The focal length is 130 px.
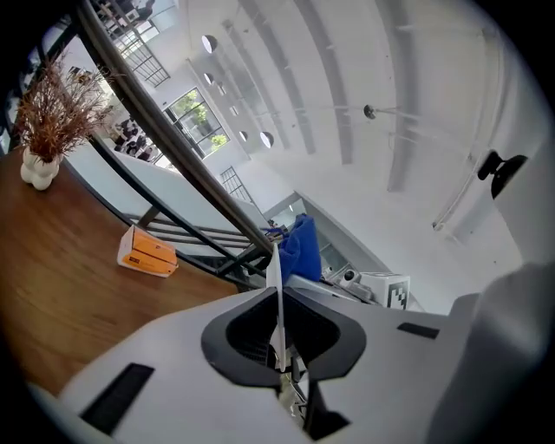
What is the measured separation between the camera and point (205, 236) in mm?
599

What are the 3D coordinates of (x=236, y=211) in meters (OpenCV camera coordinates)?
(-0.182, -0.060, 0.569)

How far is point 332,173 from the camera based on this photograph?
3.34 m

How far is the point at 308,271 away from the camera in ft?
0.49

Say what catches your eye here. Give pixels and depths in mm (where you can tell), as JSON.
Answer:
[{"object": "cloth", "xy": [300, 246], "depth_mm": 144}, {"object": "plate", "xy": [276, 285]}]

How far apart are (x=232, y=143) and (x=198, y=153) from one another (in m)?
1.93

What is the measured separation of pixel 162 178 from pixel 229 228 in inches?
55.70

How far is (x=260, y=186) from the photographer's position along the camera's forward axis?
464.8 cm

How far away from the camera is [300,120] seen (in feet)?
11.14

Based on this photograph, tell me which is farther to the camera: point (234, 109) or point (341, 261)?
point (234, 109)

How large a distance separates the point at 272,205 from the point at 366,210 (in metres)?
2.45

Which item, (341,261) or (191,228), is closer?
(191,228)

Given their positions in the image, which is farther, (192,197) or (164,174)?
(192,197)

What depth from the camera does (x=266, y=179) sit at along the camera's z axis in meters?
4.75

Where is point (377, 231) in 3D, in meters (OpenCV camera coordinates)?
(1.813, 0.118, 2.032)

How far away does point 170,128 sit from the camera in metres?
0.28

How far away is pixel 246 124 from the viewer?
17.657ft

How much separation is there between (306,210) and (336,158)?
2.15 metres
